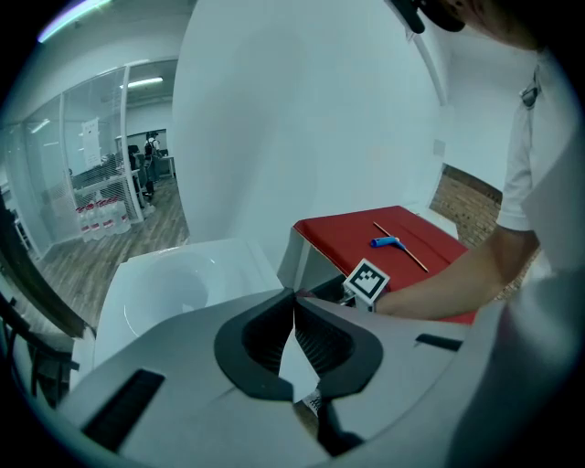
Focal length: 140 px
which of the surface at <201, 200> and the round basin at pixel <178, 287> does the camera see from farther away
The surface at <201, 200> is the more distant one.
What depth does the camera see the surface at <298, 259> at? In centimeters, please. Round it.
70 centimeters.
Is the surface at <413, 207> or the surface at <176, 141> the nearer one?
Looks like the surface at <176, 141>.
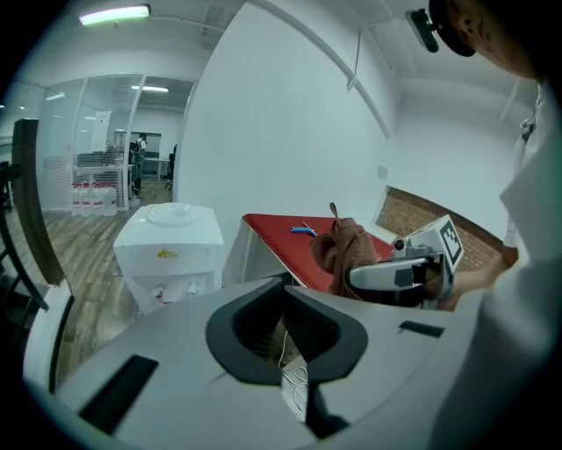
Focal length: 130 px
which of the cloth at pixel <345, 249> and the dispenser at pixel <170, 250> does the camera see from farther away
The dispenser is the more distant one.
What depth does the camera see the surface at <392, 159> at? In centimeters, please. Round it.
156 centimeters.
Is the surface at <225, 134> or the surface at <291, 190> the nearer one?
Looks like the surface at <225, 134>.
